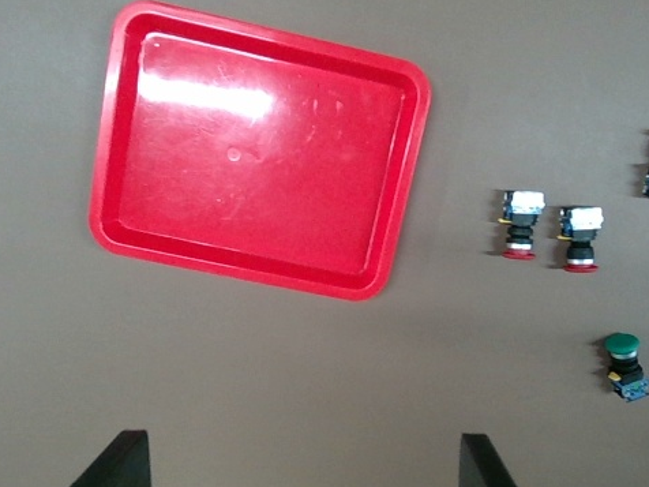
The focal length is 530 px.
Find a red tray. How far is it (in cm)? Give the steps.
Position in the image: (259, 146)
Endpoints: (101, 119), (408, 190)
Apparent span = √((408 - 101)² + (190 - 119)²) = 315 px
Physical span ≈ 33.2 cm
Depth = focal length · physical span / apparent span = 530 · 33.2 / 315 = 55.9 cm
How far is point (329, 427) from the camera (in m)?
0.664
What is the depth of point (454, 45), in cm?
57.7
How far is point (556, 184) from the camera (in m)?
0.617
